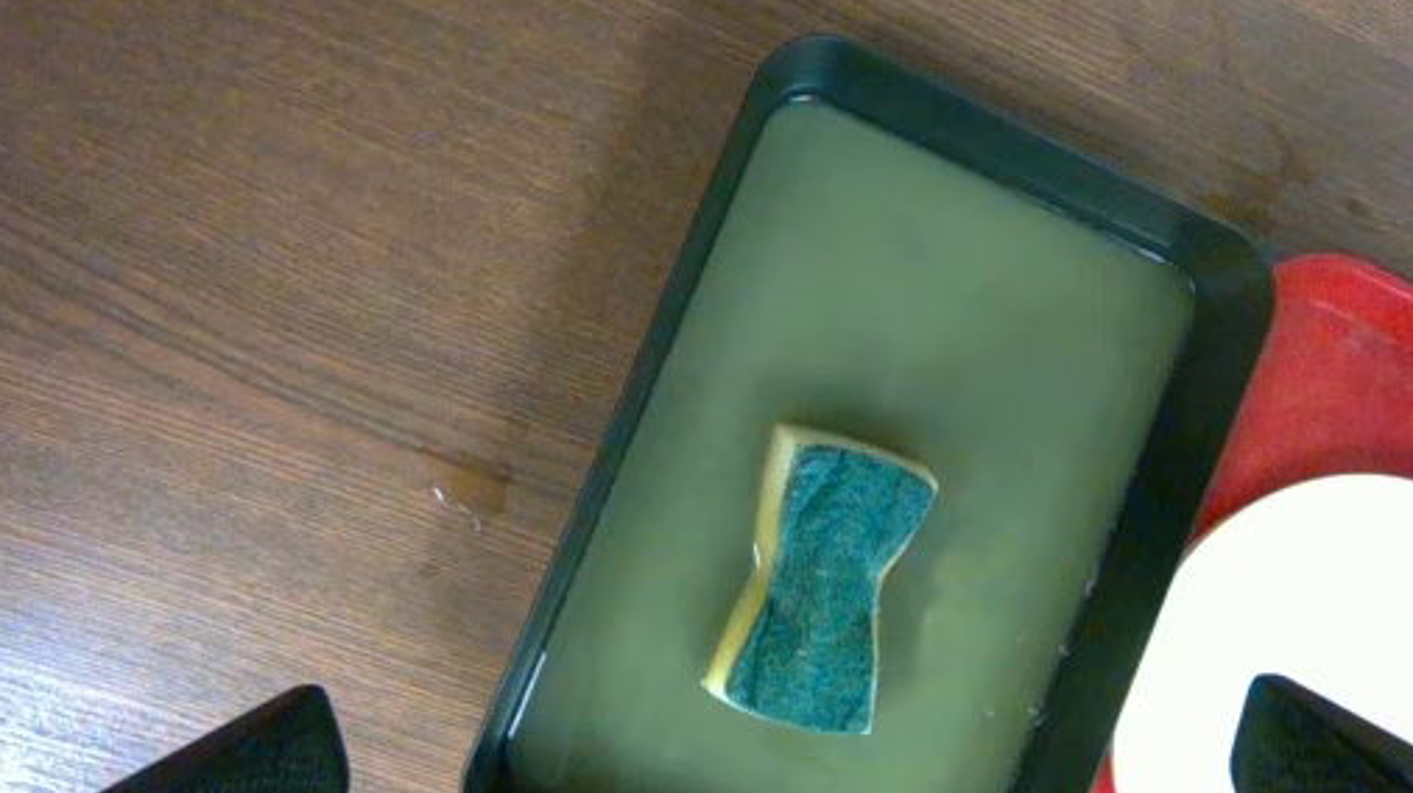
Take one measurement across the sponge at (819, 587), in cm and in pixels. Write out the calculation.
Real span ≈ 9.1 cm
Edge pixels: (781, 722), (861, 442)
Span in the image = √((861 - 781)² + (722 - 442)²) = 291 px
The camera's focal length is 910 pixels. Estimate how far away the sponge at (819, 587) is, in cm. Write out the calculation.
Depth = focal length · real span / span in the image = 910 · 9.1 / 291 = 28.5 cm
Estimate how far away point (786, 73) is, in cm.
29.3
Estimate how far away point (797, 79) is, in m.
0.299
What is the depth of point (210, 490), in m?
0.292
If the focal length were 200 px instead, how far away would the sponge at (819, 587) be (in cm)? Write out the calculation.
Depth = focal length · real span / span in the image = 200 · 9.1 / 291 = 6.3 cm
